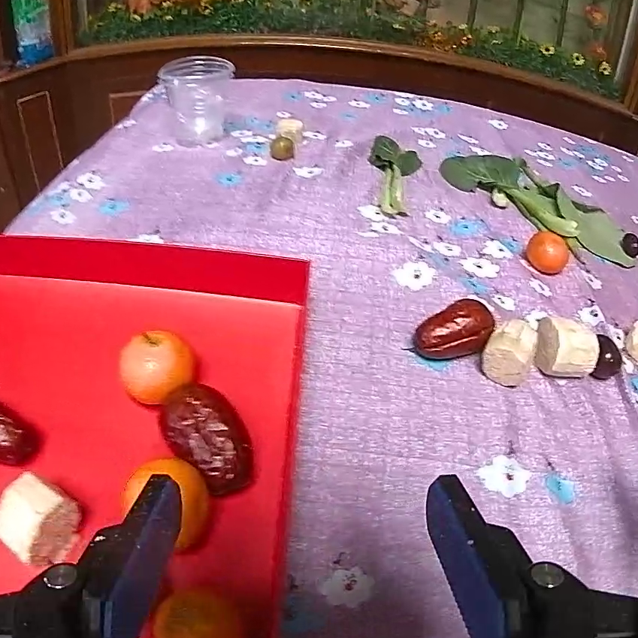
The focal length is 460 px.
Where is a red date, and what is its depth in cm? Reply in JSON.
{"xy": [454, 329], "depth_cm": 24.0}
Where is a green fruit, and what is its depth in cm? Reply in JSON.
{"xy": [282, 146], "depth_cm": 40.5}
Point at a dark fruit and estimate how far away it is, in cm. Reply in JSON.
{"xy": [606, 367], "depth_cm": 24.1}
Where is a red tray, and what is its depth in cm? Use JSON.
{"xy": [157, 261], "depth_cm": 25.4}
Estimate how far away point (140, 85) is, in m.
1.12
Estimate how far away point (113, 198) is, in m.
0.36
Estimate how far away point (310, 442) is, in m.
0.21
